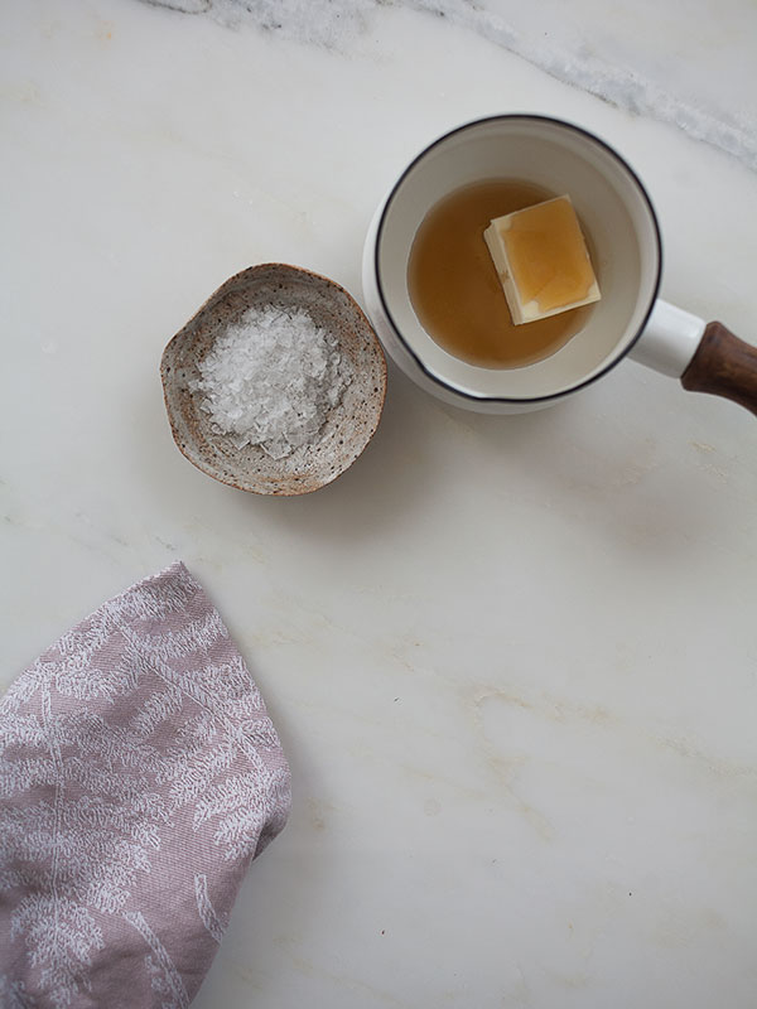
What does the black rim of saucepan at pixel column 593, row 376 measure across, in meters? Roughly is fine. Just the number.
0.13
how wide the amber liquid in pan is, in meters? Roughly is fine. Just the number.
0.09
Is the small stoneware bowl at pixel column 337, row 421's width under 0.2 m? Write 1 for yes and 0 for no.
1
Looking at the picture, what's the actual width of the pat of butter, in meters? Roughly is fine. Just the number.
0.04
